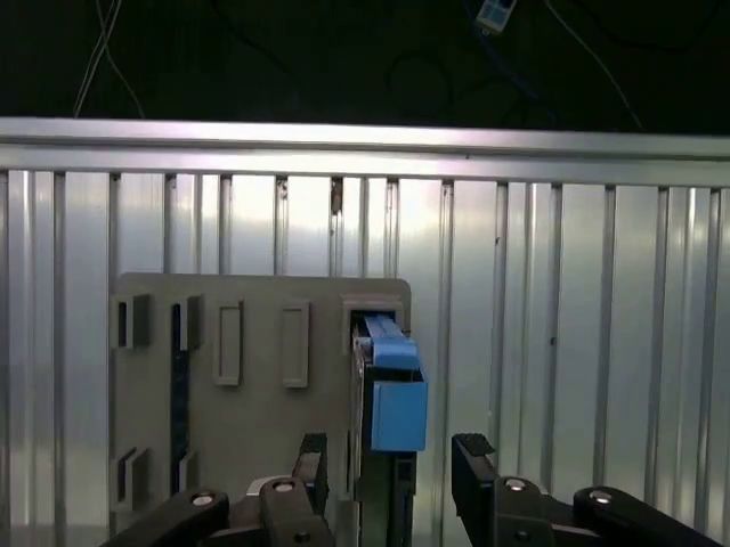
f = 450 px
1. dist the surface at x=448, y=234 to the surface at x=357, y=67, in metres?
0.949m.
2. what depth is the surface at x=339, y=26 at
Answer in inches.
44.5in.
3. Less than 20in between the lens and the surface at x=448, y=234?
Yes.
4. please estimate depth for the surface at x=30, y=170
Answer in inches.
12.7in.
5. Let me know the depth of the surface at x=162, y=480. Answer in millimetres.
319mm.
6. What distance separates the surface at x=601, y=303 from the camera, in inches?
13.1in.
